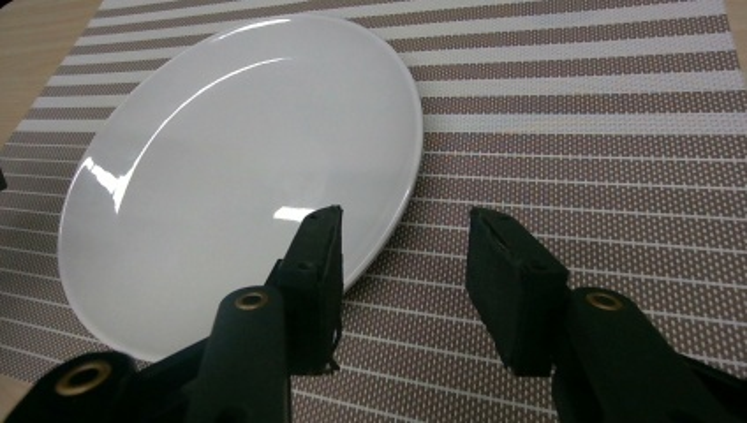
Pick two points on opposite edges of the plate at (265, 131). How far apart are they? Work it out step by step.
Real span ≈ 19.7 cm
Opposite edges: (59, 245), (420, 108)
Apparent span = √((420 − 59)² + (245 − 108)²) = 386 px
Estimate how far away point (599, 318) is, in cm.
6.2
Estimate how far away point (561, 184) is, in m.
0.162
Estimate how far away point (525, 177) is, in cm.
16.7
